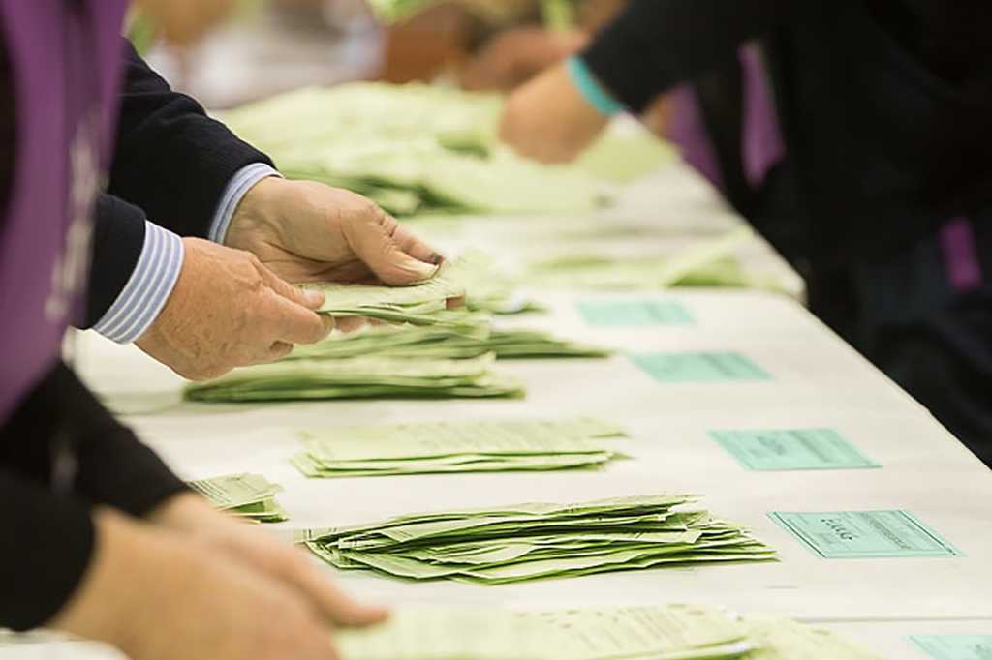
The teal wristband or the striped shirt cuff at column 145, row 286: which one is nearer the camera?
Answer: The striped shirt cuff
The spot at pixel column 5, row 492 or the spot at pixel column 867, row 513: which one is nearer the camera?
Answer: The spot at pixel column 5, row 492
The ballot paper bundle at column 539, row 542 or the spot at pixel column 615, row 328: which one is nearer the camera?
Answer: The ballot paper bundle at column 539, row 542
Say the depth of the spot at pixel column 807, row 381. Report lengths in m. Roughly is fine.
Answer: 1.6 meters
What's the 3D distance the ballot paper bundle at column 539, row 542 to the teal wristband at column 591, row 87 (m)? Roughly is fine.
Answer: 0.9 meters
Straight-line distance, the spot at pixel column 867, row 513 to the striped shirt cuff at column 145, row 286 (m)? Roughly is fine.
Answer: 0.4 meters
